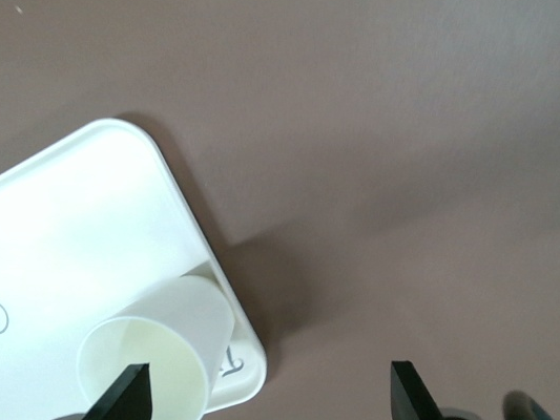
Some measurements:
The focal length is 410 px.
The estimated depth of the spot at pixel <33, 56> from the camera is 274mm.
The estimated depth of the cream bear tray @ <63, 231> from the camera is 294mm.
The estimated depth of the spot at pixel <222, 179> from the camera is 270mm.
